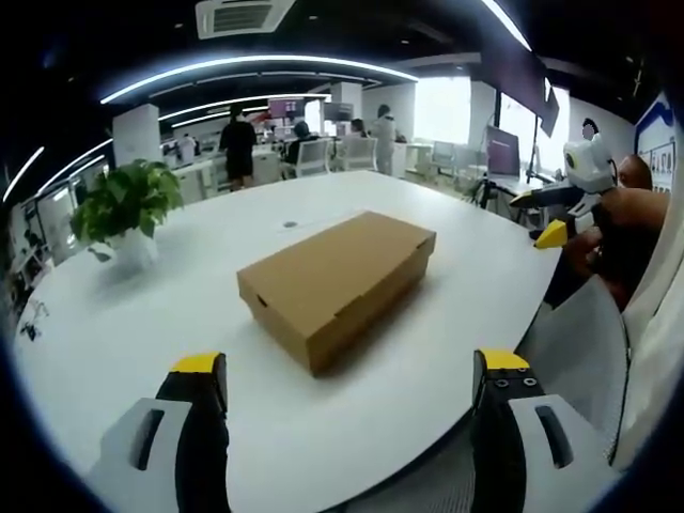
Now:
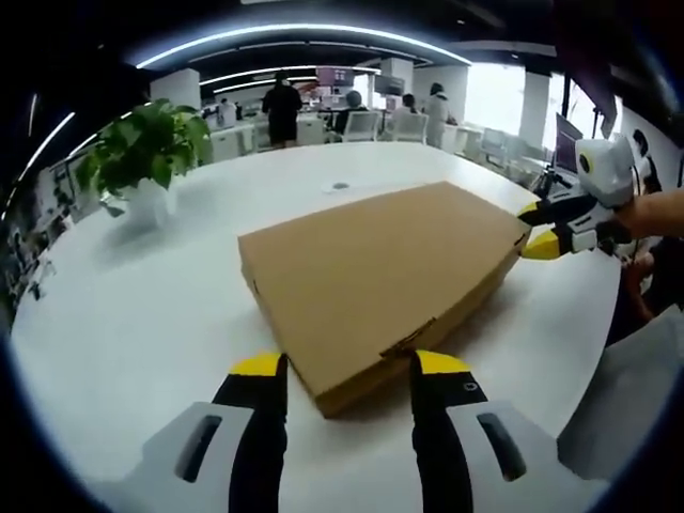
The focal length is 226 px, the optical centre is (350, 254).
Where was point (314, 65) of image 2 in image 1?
[267, 95]
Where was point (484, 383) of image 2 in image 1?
[400, 357]
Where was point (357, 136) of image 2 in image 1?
[309, 165]
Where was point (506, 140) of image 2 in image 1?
[454, 151]
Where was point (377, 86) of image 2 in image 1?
[327, 113]
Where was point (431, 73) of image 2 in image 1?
[379, 93]
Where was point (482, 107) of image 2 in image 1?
[431, 121]
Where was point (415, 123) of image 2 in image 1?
[364, 147]
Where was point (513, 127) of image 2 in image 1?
[462, 137]
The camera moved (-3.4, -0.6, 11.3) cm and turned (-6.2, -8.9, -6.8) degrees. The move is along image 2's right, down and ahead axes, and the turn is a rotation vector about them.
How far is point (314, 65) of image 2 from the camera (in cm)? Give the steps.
In image 1: (267, 95)
Lens distortion: too large to triangulate
Depth ≈ 469.3 cm
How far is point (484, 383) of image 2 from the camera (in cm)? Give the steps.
In image 1: (400, 357)
Lens distortion: too large to triangulate
Depth ≈ 16.2 cm
